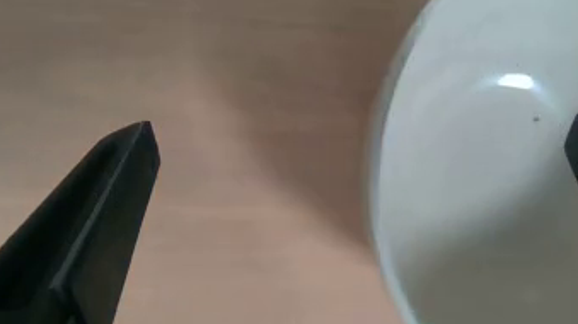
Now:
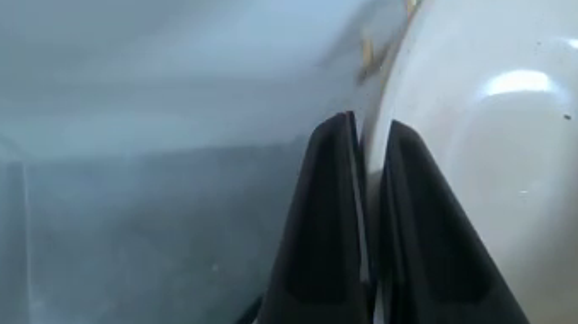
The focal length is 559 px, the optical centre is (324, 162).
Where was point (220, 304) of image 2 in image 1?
out of view
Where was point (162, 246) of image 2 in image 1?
hidden
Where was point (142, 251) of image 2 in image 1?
hidden
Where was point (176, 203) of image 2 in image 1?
hidden
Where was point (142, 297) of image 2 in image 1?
out of view
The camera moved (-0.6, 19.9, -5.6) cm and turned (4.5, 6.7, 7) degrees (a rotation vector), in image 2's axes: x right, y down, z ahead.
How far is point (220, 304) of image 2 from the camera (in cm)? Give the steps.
Match in image 1: out of view, so can't triangulate
Depth: about 97.4 cm
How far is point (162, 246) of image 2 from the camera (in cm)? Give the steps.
Match in image 1: hidden, so can't triangulate
Depth: about 93.8 cm
